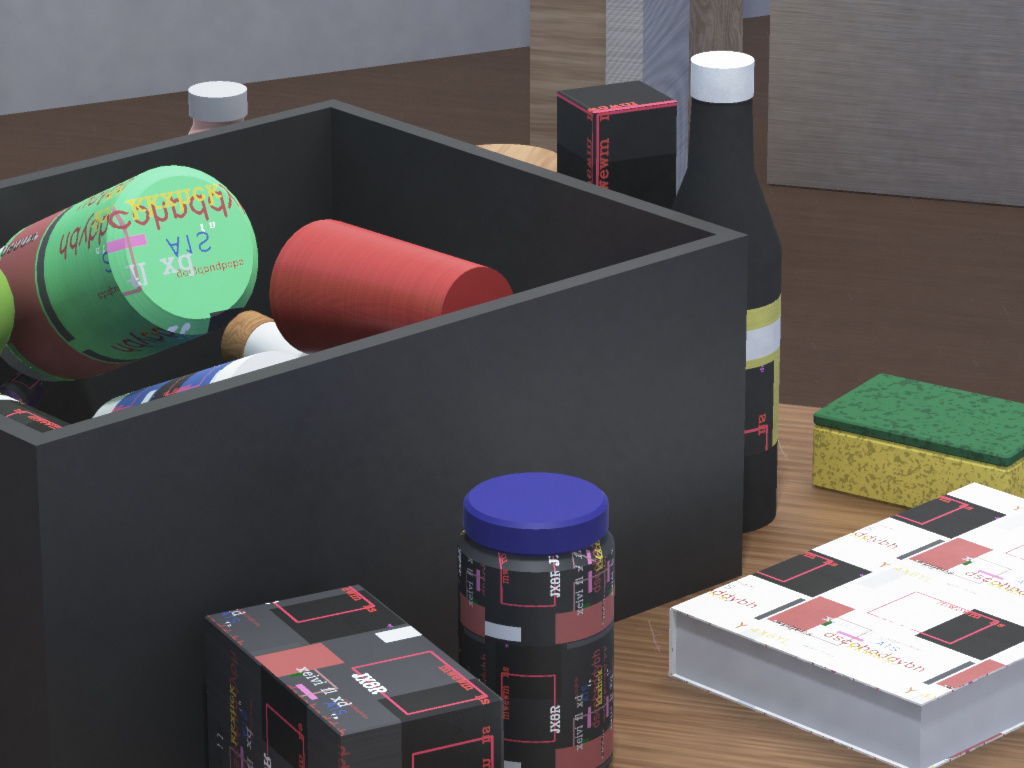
the sponge at [917, 442] camera range: 199 centimetres
the spot at [416, 482] camera range: 176 centimetres
depth of the cup at [367, 285]: 186 centimetres
depth of the spot at [172, 543]: 168 centimetres
range to the spot at [152, 6]: 577 centimetres
real distance the book at [877, 633] to the cup at [367, 285]: 29 centimetres
the spot at [153, 363] z-depth: 203 centimetres
